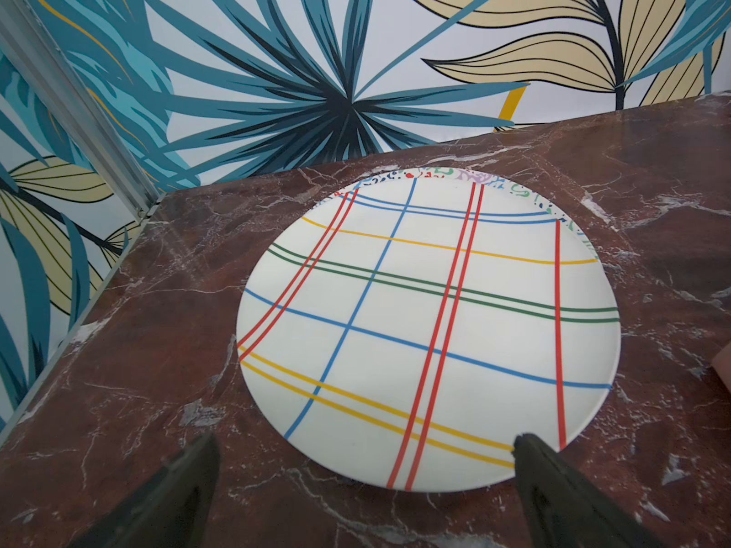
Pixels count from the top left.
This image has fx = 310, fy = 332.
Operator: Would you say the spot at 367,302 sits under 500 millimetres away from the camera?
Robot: Yes
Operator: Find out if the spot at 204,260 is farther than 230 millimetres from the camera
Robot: Yes
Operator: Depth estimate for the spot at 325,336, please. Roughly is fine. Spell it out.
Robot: Two hundred twelve millimetres
